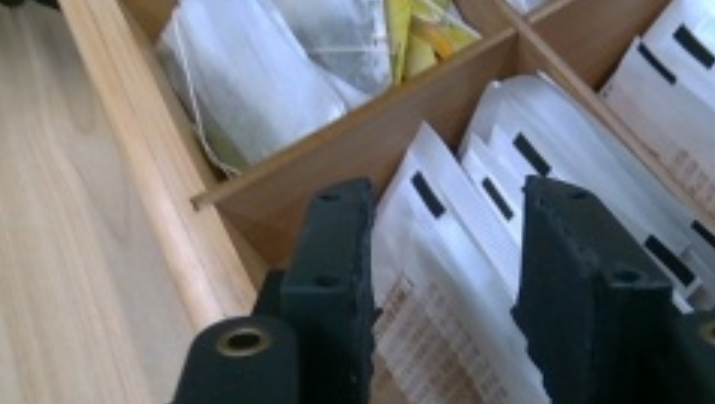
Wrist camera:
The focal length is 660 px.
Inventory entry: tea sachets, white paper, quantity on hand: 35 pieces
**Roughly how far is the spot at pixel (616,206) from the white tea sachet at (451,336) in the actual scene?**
The distance is about 3.8 centimeters.

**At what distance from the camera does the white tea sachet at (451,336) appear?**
12.1 centimeters, roughly.

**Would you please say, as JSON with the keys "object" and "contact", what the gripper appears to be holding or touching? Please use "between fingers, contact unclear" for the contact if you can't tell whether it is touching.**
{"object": "white sachet", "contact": "between fingers, contact unclear"}

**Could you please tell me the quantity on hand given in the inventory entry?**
The quantity on hand is 35 pieces.

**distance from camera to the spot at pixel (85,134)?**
The spot at pixel (85,134) sits about 23.3 centimeters away.

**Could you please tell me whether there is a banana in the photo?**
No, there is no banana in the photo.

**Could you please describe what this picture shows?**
A black two-fingered gripper is positioned over a wooden box with dividers, whose compartments hold white sachets and other packets, on a light wood-grain surface.

